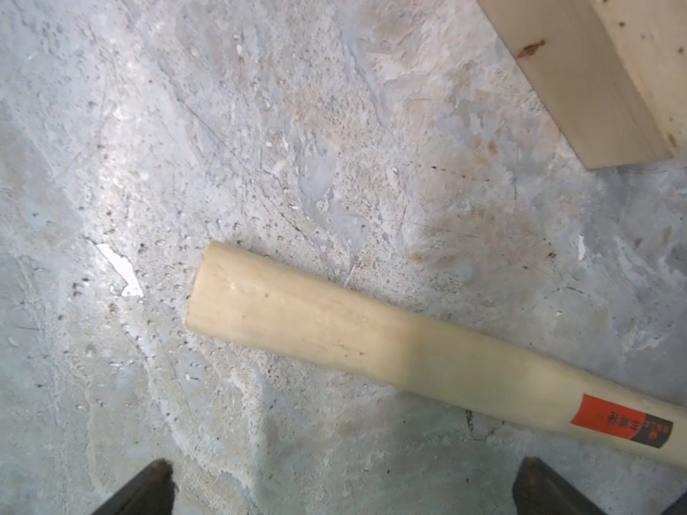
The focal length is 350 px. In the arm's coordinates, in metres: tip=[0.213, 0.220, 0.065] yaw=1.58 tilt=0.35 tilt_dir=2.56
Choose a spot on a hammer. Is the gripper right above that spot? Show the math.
Hammer: at (259, 305)
Going straight down, the gripper lands at: (311, 376)
Offset right in the picture: about -0.022 m
Offset up in the picture: about 0.037 m
Picture right, in the arm's axes = (cos(yaw), sin(yaw)) = (cos(1.58), sin(1.58)) = (-0.009, 1.000)
Picture up, in the arm's axes = (-sin(yaw), cos(yaw)) = (-1.000, -0.009)
Move = offset right * picture right + offset up * picture up = -0.022 * (-0.009, 1.000) + 0.037 * (-1.000, -0.009) = (-0.037, -0.022) m
Target = tip + move = (0.213, 0.220) + (-0.037, -0.022) = (0.176, 0.198) m
Distance to move = sqrt((-0.037)^2 + (-0.022)^2) = 0.043 m
Lined up (within 0.02 m)? 0.043 >= 0.02, so no
